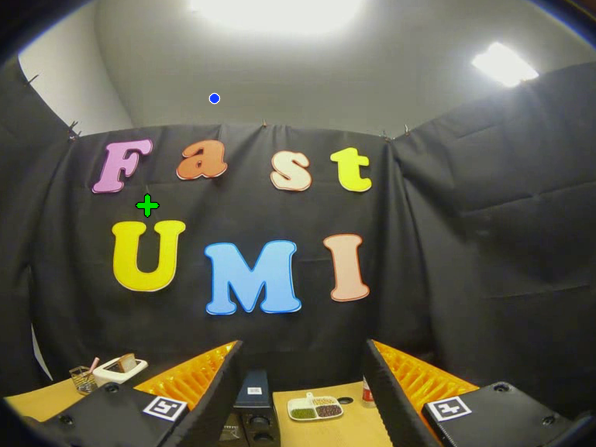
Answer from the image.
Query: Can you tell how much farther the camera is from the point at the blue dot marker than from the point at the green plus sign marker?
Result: ~117.6 cm
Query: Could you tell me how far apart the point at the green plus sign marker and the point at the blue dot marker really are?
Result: ~178.7 cm
